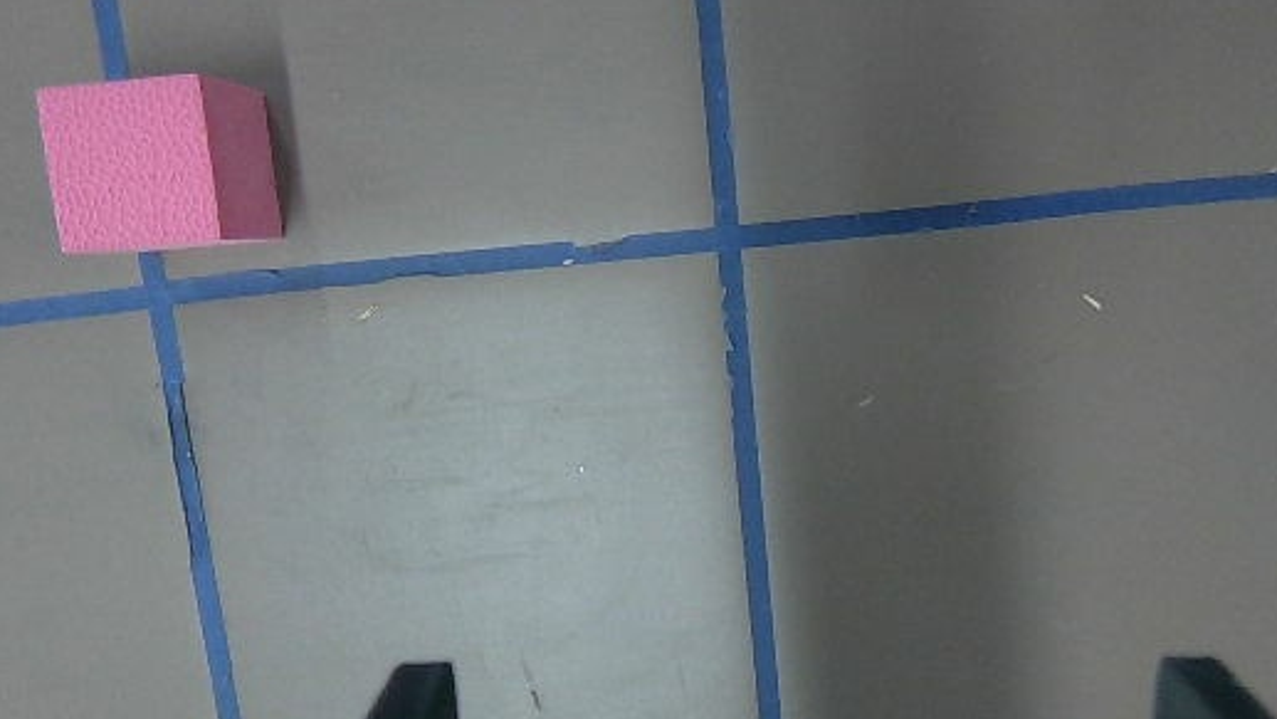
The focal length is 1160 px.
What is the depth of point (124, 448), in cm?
49.2
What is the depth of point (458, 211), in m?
0.473
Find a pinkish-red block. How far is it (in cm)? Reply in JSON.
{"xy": [156, 161], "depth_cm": 41.2}
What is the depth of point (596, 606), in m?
0.502
